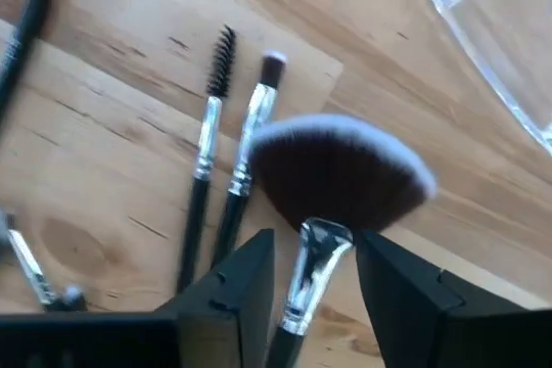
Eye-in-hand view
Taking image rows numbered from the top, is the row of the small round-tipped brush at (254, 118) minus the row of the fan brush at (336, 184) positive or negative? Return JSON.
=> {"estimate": "negative"}
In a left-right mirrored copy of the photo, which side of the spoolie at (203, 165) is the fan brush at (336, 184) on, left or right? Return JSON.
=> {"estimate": "left"}
